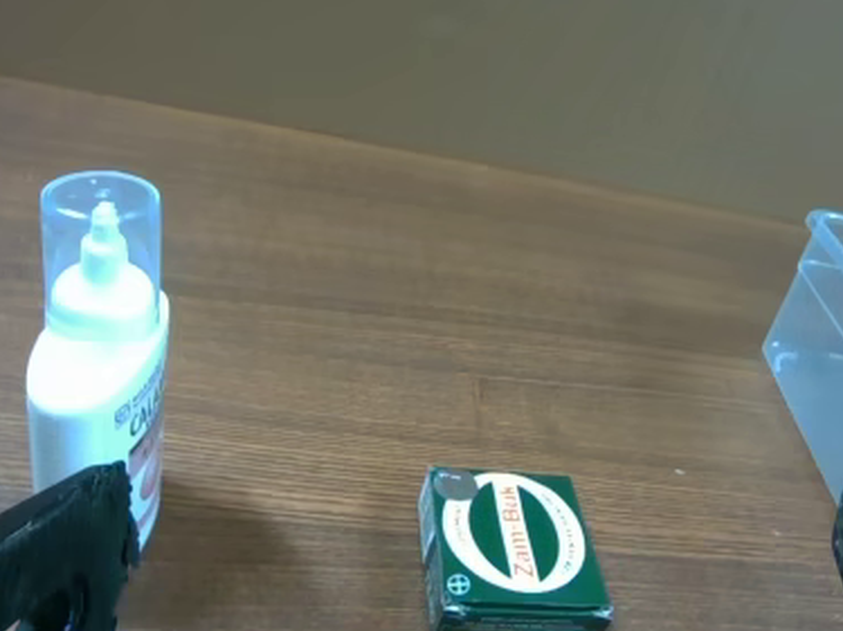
* **end effector tip to the small green Zam-Buk box near column 511, row 560 distance (millimetres):** 182
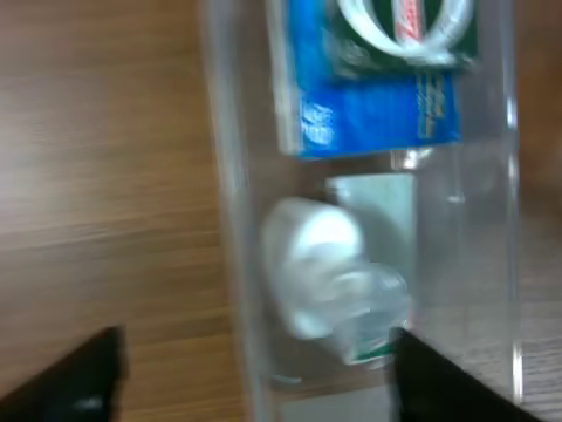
* **end effector tip to the container near column 302, row 387 distance (millimetres):** 207
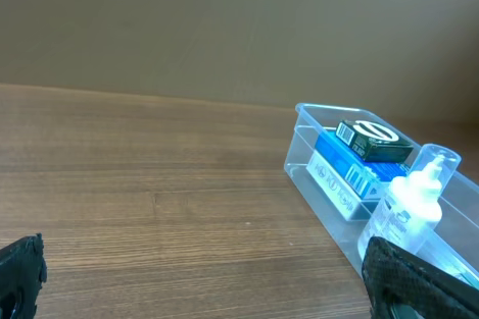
* **end effector tip to the container near column 476, row 247 distance (millimetres):** 380
